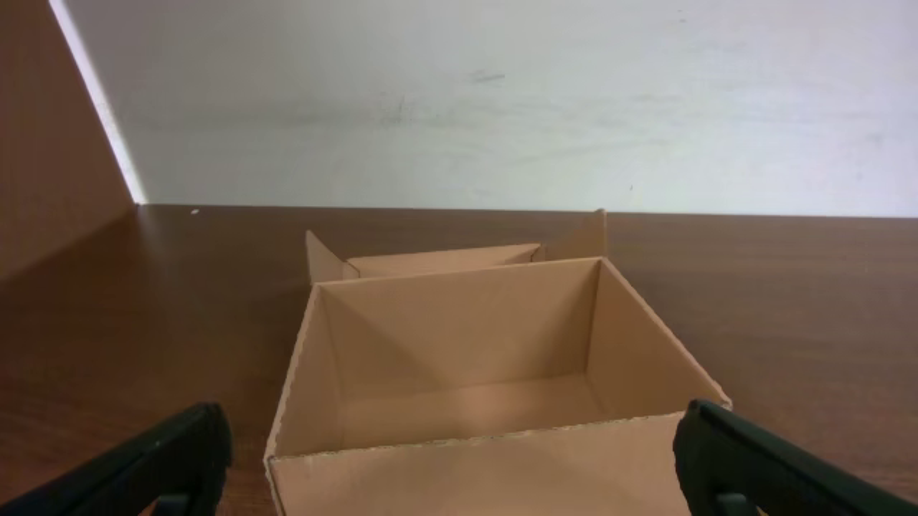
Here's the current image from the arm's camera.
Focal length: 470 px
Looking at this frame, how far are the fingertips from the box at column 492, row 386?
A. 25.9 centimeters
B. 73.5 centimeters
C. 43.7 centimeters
A

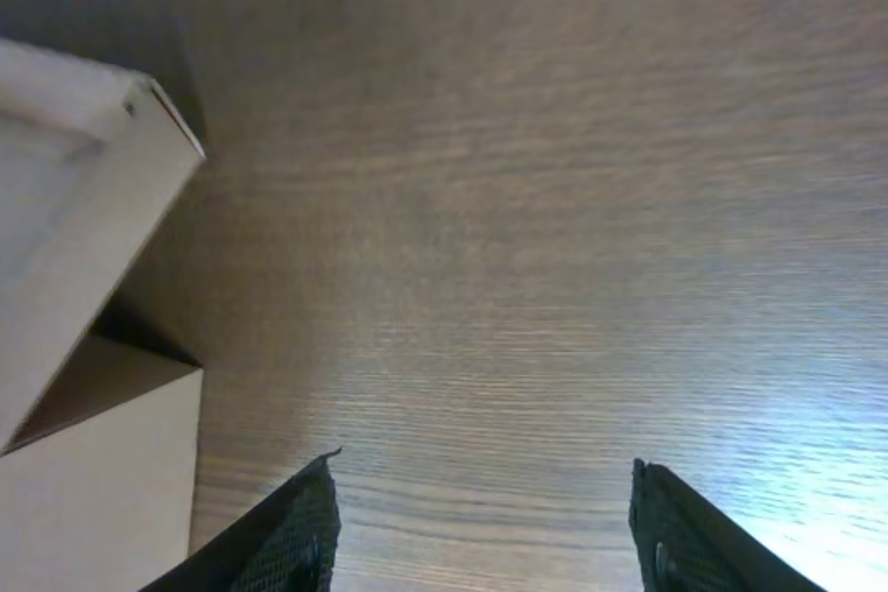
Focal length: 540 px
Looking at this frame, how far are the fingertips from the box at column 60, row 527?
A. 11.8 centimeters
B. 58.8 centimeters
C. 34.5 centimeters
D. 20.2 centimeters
D

